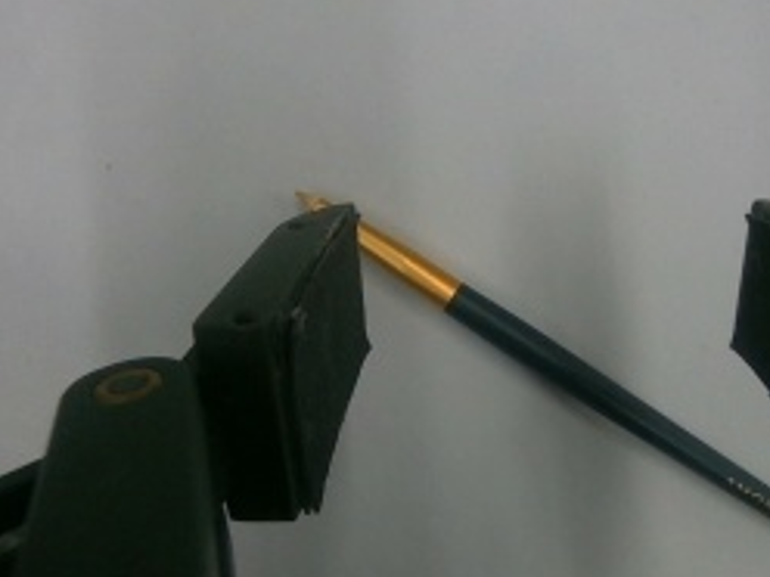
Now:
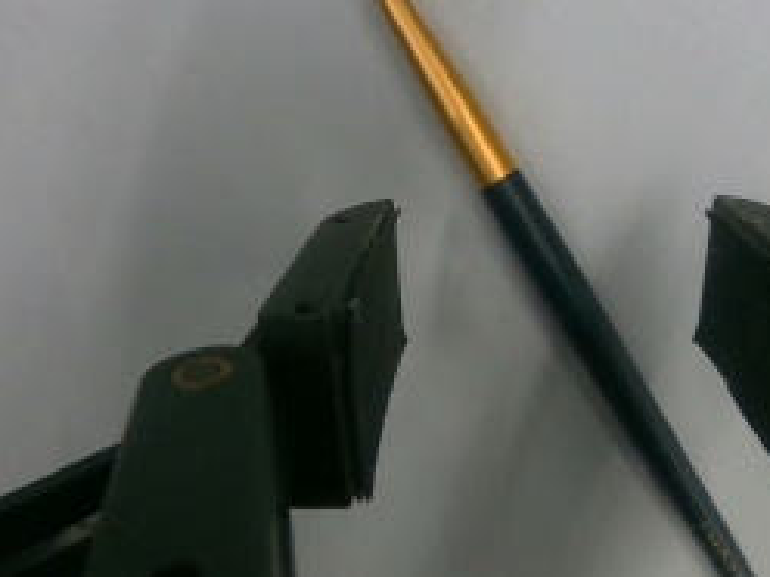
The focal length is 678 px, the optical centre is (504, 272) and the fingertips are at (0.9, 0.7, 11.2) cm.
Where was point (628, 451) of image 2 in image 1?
[640, 448]
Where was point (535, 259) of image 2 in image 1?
[503, 339]
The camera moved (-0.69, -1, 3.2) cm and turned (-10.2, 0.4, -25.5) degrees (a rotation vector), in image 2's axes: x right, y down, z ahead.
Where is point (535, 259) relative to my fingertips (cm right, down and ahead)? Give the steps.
Same point in image 1: (503, 339)
Lens distortion: small
Without the rotation = (503, 339) rotated by (10.2, -0.4, 25.5) degrees = (496, 214)
Parallax in y = 214 − 259 = -45 px
Pixels from centre = 214 − 272 = -58 px
Depth = (focal length × move down − pixels from centre × move ahead) ÷ parallax = (678 × (-1) − (-58) × 3.2) ÷ (-45) = (-678 − (-185.6)) ÷ (-45) = -492.4 ÷ (-45) = 10.9 cm
Right of the camera = (x − centre x) × depth ÷ focal length = (535 − 504) × 10.9 ÷ 678 = 0.5 cm
Down from the camera = (y − centre y) × depth ÷ focal length = (259 − 272) × 10.9 ÷ 678 = -0.2 cm
From the fingertips = (right, down, depth) − fingertips = (0.5, -0.2, 10.9) − (0.9, 0.7, 11.2) = (-0.4, -0.9, -0.3) cm
Between the fingers? yes
